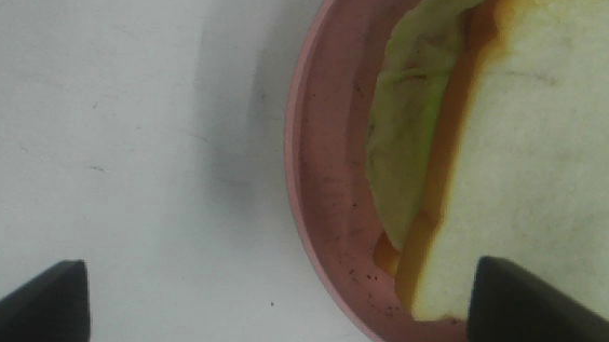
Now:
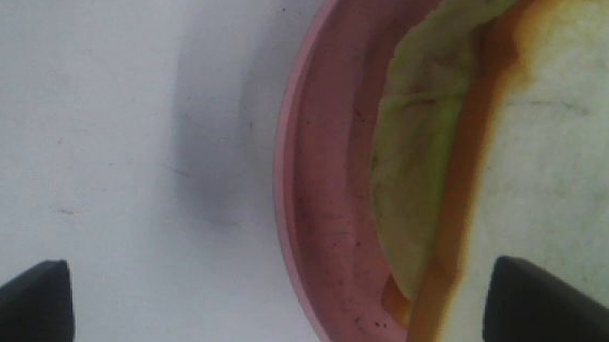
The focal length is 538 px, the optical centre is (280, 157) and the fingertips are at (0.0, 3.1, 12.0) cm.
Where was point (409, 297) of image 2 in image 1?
[398, 247]
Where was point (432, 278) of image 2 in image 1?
[418, 223]
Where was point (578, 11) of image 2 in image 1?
out of view
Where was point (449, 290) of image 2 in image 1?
[433, 233]
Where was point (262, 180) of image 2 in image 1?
[272, 146]
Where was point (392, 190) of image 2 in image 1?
[386, 154]
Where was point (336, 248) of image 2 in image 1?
[335, 208]
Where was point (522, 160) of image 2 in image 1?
[498, 121]
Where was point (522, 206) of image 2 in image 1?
[497, 162]
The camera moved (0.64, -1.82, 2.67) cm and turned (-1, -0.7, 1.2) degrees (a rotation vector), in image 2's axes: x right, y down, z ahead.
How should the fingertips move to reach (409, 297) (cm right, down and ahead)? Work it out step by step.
Match in image 1: (398, 247)
Lens distortion: small
Corrected for the turn = (398, 247) rotated by (1, 0.7, -1.2) degrees = (406, 235)
Parallax in y = 235 - 297 = -62 px
Pixels from centre = 235 - 157 = 78 px
Depth = (focal length * move down - pixels from centre * move ahead) / parallax = (538 * (-1.82) - 78 * 2.67) / (-62) = (-979.16 - 208.26) / (-62) = -1187.42 / (-62) = 19.2 cm
Right of the camera = (x - centre x) * depth / focal length = (409 - 280) * 19.2 / 538 = 4.6 cm
Down from the camera = (y - centre y) * depth / focal length = (297 - 157) * 19.2 / 538 = 5.0 cm
Offset = (right, down, depth) - fingertips = (4.6, 5.0, 19.2) - (0.0, 3.1, 12.0) = (4.6, 1.9, 7.2) cm
Is that point where the fingertips would close? no
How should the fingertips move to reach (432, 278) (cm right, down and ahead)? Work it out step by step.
Match in image 1: (418, 223)
Lens distortion: small
Corrected for the turn = (418, 223) rotated by (1, 0.7, -1.2) degrees = (426, 211)
Parallax in y = 211 - 278 = -67 px
Pixels from centre = 211 - 157 = 54 px
Depth = (focal length * move down - pixels from centre * move ahead) / parallax = (538 * (-1.82) - 54 * 2.67) / (-67) = (-979.16 - 144.18) / (-67) = -1123.34 / (-67) = 16.8 cm
Right of the camera = (x - centre x) * depth / focal length = (432 - 280) * 16.8 / 538 = 4.7 cm
Down from the camera = (y - centre y) * depth / focal length = (278 - 157) * 16.8 / 538 = 3.8 cm
Offset = (right, down, depth) - fingertips = (4.7, 3.8, 16.8) - (0.0, 3.1, 12.0) = (4.7, 0.7, 4.8) cm
Is that point where the fingertips would close? no
